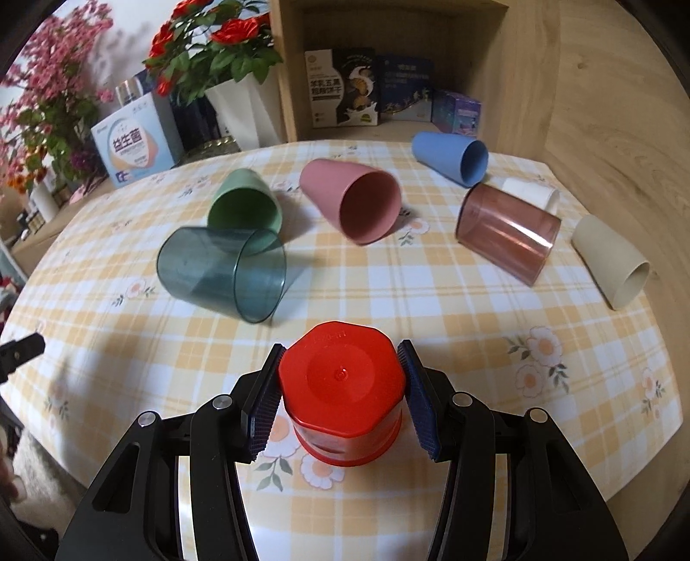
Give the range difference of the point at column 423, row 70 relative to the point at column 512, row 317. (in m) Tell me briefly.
Around 0.334 m deeper.
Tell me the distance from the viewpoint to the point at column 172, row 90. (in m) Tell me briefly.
Looks like 0.339 m.
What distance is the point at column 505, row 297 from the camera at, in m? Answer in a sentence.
The depth is 0.203 m.
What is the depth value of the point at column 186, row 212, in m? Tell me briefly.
0.330 m from the camera.
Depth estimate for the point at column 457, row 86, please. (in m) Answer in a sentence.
Its depth is about 0.518 m.
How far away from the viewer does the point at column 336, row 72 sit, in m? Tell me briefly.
0.494 m, roughly.
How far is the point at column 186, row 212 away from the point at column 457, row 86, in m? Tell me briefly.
Roughly 0.717 m.
